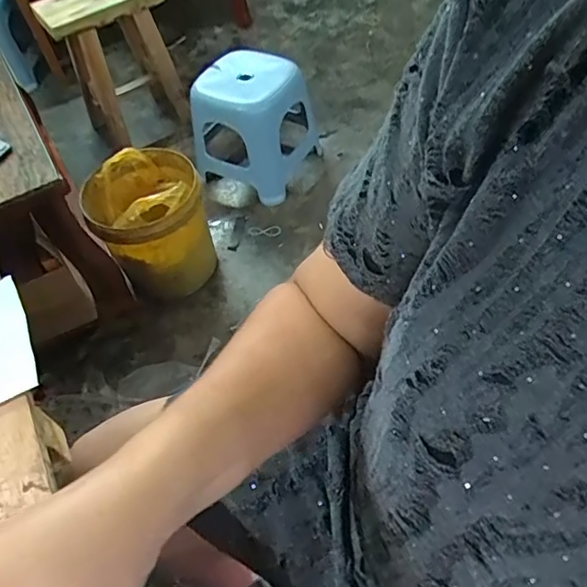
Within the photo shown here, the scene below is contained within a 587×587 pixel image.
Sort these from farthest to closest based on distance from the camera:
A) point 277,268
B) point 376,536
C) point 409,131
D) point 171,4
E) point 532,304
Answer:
point 171,4 → point 277,268 → point 376,536 → point 409,131 → point 532,304

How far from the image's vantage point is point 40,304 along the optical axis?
1.102 m

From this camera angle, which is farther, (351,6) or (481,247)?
(351,6)

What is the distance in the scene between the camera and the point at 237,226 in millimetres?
1485

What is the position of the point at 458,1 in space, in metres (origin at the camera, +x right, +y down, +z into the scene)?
(0.072, -0.127, 0.229)

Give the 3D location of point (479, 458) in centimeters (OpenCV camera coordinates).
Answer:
(8.3, 7.4, 23.5)

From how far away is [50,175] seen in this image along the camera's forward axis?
94.4 centimetres

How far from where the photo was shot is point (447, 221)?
0.245m

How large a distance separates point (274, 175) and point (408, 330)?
51.67 inches

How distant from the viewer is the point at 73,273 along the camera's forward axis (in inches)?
44.14

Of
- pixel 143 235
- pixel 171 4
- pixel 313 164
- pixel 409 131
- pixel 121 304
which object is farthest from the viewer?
pixel 171 4

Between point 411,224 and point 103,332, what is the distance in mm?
1105

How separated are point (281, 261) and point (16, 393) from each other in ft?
3.335

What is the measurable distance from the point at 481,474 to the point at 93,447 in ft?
1.483

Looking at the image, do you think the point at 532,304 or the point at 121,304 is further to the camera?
the point at 121,304

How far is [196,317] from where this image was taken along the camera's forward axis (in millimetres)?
1293

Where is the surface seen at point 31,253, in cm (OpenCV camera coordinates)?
(-51.2, -7.8, 102.4)

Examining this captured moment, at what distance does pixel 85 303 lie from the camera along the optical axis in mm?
1184

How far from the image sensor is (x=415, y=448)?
0.257m

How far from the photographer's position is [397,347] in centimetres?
26.1

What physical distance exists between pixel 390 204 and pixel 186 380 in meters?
0.985

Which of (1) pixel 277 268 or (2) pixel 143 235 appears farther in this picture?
(1) pixel 277 268

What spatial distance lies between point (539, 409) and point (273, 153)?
1346 mm
